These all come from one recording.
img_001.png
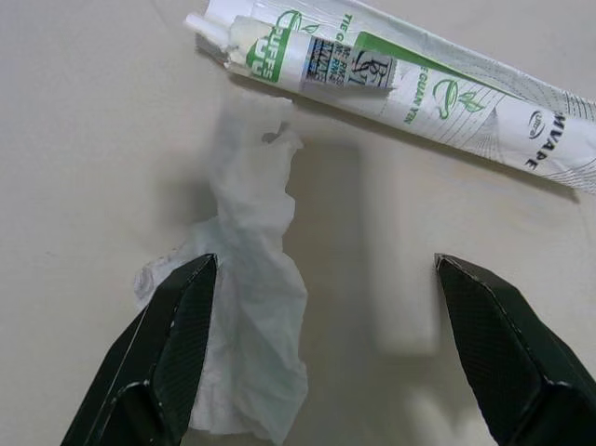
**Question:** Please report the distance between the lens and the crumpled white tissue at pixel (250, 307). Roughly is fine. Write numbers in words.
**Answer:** ninety millimetres

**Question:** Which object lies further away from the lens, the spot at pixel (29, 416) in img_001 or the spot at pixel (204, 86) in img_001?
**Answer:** the spot at pixel (204, 86) in img_001

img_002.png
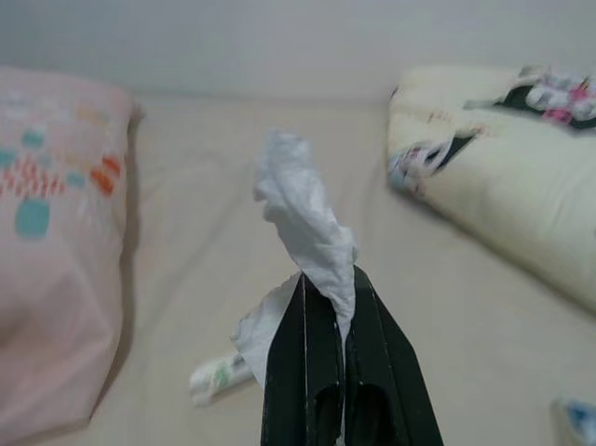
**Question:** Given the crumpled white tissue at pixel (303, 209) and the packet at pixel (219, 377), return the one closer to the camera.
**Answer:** the crumpled white tissue

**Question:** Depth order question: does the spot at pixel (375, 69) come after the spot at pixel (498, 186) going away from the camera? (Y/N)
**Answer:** Y

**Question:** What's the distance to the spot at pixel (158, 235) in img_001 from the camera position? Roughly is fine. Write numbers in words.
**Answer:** one hundred six millimetres

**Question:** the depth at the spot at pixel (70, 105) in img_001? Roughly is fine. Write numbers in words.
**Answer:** one hundred seven millimetres

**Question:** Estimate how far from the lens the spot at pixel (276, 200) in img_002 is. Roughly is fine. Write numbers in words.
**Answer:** eighty-two millimetres

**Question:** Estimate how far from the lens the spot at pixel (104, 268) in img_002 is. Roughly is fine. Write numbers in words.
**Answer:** three hundred thirteen millimetres

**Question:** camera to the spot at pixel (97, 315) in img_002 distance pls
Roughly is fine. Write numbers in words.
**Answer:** two hundred ninety-five millimetres

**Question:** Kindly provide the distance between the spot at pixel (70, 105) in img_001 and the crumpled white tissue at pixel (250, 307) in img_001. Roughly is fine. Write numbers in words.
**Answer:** seventy-eight millimetres

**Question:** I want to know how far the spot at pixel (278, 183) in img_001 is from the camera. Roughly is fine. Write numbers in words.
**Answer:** ninety-one millimetres

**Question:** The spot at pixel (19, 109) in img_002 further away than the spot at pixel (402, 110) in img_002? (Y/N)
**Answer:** N

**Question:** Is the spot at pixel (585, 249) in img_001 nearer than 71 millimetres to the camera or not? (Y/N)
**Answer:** N

